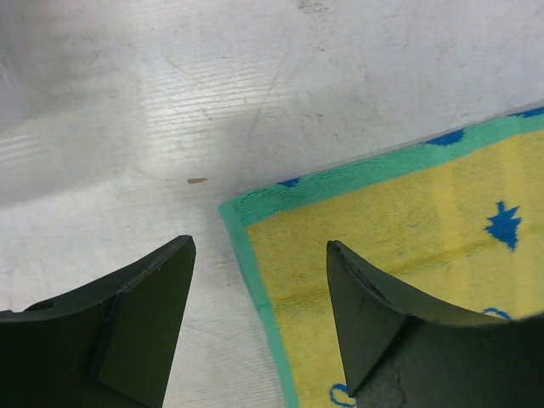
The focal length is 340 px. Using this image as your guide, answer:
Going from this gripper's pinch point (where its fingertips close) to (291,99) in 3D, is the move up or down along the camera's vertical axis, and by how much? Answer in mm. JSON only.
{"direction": "up", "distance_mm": 86}

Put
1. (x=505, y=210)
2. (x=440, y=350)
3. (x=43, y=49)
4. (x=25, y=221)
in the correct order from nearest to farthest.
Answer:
(x=440, y=350), (x=43, y=49), (x=25, y=221), (x=505, y=210)

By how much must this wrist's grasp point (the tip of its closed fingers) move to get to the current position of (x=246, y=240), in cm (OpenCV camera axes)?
(-1.2, 0.5, 8.2)

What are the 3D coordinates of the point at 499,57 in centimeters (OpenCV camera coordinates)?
(15.2, -9.9, 21.8)

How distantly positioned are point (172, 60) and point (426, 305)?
192 millimetres

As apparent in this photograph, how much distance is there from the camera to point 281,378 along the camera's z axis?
26.1cm

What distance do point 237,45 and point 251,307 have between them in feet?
0.578

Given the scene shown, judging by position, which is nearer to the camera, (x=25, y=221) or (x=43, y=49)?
(x=43, y=49)

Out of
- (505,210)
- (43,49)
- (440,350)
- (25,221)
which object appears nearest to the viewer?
(440,350)

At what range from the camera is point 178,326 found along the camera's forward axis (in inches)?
5.10

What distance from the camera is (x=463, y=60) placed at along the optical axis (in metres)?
0.217

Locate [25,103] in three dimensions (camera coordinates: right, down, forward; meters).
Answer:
(-0.147, -0.063, 0.198)

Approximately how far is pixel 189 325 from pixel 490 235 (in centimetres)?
23.2

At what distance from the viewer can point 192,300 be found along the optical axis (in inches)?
9.38

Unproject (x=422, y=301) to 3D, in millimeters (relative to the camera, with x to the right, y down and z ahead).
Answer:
(37, 22, 80)

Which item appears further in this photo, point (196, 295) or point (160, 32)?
point (196, 295)

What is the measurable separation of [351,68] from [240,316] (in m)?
0.187

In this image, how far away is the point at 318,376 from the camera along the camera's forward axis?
26.3cm

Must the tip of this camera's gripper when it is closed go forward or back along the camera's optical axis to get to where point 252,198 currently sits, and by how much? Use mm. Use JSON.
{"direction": "forward", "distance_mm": 76}

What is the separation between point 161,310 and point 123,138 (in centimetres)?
13.7

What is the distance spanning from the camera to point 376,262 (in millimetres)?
241

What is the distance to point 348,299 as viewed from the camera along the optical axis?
0.109 m

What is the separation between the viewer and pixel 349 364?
10.8cm

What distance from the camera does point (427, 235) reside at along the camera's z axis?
240mm

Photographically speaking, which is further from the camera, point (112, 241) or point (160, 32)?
point (112, 241)

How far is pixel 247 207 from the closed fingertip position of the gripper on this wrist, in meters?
0.079

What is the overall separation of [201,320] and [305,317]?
0.077 meters
